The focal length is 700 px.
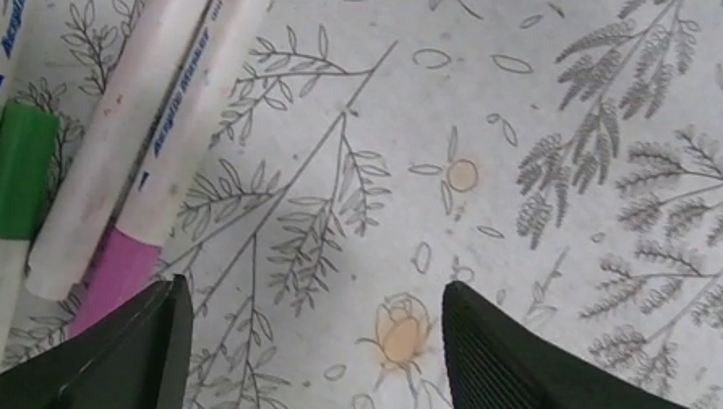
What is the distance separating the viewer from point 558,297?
0.21 metres

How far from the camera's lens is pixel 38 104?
164 millimetres

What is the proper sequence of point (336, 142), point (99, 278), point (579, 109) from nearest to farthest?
point (99, 278), point (336, 142), point (579, 109)

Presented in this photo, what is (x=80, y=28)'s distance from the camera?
0.541 feet

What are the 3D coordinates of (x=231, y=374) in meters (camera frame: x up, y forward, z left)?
(-0.045, 0.182, 0.035)

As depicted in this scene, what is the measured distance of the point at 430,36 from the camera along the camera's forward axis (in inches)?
7.59

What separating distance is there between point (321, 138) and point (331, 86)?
0.046 feet

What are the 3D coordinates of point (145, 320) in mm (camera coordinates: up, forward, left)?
(-19, 113, 36)

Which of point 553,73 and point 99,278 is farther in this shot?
point 553,73

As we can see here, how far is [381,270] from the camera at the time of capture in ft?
0.63

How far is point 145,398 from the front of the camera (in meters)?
0.11

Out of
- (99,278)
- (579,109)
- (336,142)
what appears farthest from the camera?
(579,109)

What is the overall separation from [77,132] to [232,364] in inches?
2.81

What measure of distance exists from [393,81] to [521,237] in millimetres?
59

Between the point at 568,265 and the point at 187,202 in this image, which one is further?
the point at 568,265

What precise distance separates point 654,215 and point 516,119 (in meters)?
0.06

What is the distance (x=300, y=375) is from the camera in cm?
18.8

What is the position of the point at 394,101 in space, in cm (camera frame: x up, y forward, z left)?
(2.8, 19.1, -0.9)

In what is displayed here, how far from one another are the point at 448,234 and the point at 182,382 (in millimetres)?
88

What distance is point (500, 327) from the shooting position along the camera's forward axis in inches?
4.54

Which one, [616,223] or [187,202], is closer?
[187,202]

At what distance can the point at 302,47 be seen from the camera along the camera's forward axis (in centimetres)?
18.2
